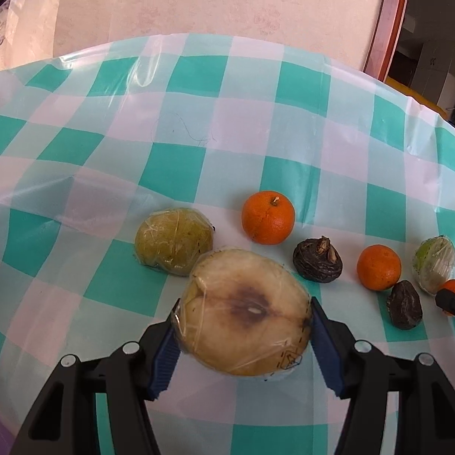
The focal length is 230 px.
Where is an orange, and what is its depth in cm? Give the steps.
Position in the image: (266, 214)
Opposite edges: (268, 190), (268, 244)
Size in pixels = 244 − 190 = 54 px
True size ≈ 4.3 cm
Distance = focal length × true size ÷ size in pixels = 230 × 4.3 ÷ 54 = 18.3 cm
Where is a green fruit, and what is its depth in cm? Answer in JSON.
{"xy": [171, 240], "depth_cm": 15.0}
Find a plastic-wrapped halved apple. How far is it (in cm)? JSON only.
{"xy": [243, 314], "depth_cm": 9.6}
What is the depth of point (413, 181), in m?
0.218
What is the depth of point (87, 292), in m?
0.132
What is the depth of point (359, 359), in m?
0.068
